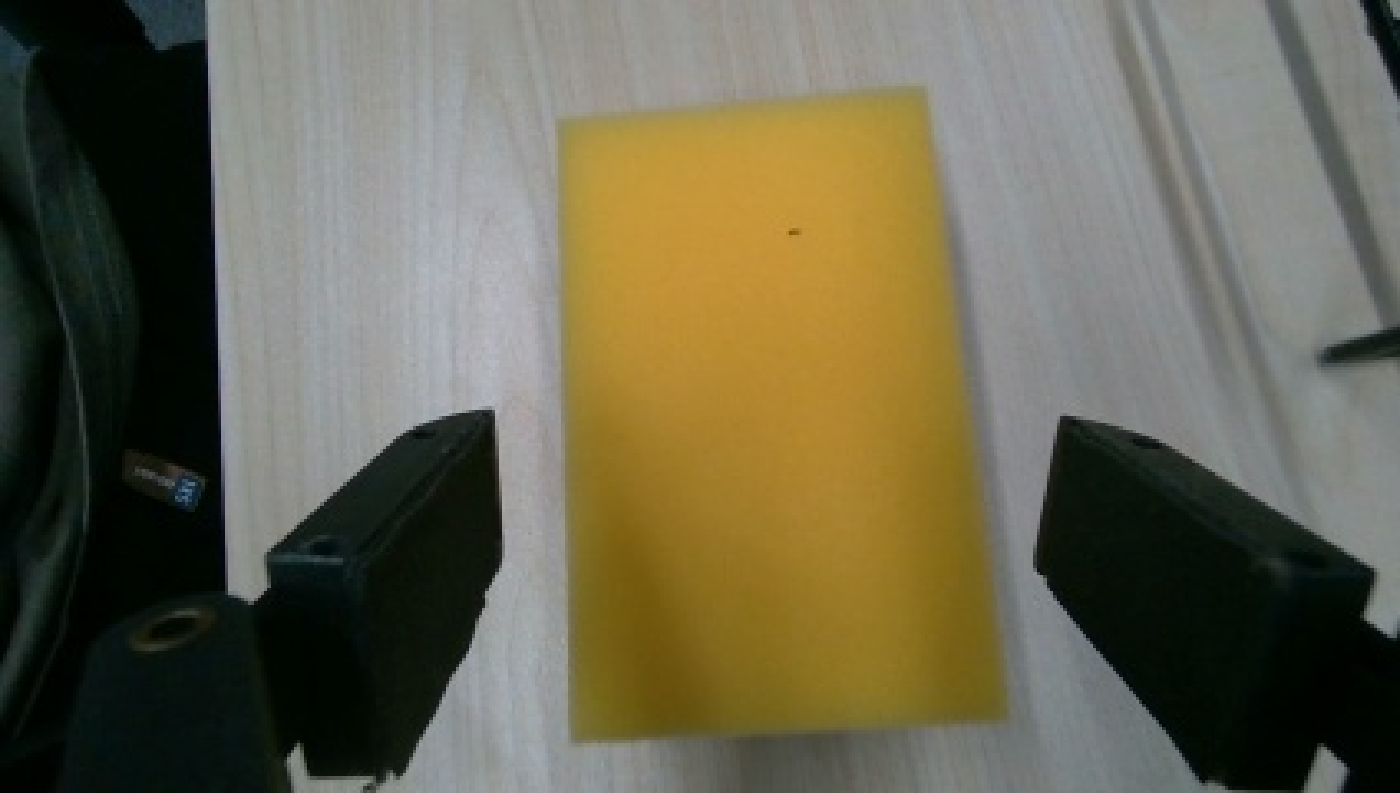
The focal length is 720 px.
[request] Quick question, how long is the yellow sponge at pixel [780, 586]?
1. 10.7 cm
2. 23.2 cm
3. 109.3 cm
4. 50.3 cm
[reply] 1. 10.7 cm
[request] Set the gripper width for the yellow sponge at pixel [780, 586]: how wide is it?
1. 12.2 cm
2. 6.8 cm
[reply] 2. 6.8 cm
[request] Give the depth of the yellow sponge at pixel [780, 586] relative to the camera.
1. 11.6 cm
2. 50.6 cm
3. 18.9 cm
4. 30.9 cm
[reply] 1. 11.6 cm
